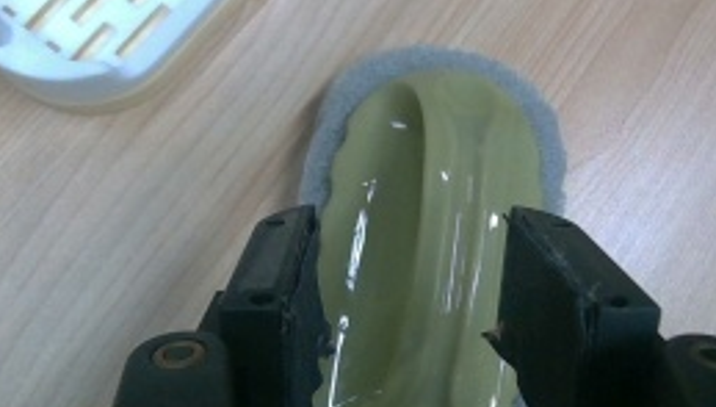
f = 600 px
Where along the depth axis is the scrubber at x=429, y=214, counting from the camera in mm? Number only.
146
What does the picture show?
A black gripper is positioned around a green-handled scrubber with a grey sponge edge, with a pale slotted object nearby.
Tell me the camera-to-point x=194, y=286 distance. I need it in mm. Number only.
187
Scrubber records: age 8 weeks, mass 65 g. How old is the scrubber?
8 weeks
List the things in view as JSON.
["scrub brush with green plastic handle and grey sponge", "light-coloured slotted tray", "black gripper fingers", "wood-grain surface"]
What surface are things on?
A light wood-grain surface
